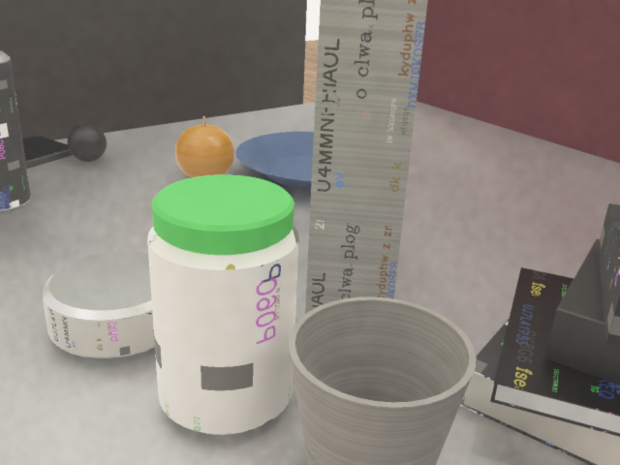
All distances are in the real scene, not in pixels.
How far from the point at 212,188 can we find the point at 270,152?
1.363 ft

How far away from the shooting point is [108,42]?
102.4 centimetres

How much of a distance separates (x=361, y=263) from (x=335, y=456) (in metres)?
0.143

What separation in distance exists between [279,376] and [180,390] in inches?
1.99

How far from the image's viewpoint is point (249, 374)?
327mm

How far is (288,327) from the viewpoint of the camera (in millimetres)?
336

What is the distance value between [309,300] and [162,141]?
1.450 ft

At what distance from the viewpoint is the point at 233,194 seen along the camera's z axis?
328mm

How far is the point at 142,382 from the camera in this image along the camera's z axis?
1.258 feet

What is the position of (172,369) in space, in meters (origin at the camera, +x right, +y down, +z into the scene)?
(-0.069, 0.069, 0.331)

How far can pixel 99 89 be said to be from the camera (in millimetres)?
1043

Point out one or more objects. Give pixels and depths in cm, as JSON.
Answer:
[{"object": "can", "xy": [102, 306], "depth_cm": 39.0}, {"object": "cup", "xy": [378, 369], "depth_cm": 33.9}, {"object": "jar", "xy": [223, 300], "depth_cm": 30.5}, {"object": "ball", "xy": [86, 142], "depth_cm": 69.2}]

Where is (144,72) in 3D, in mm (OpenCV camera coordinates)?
(-270, -262, 1079)

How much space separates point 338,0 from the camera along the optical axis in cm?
33.7

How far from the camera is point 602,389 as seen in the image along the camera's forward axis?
32.9 cm
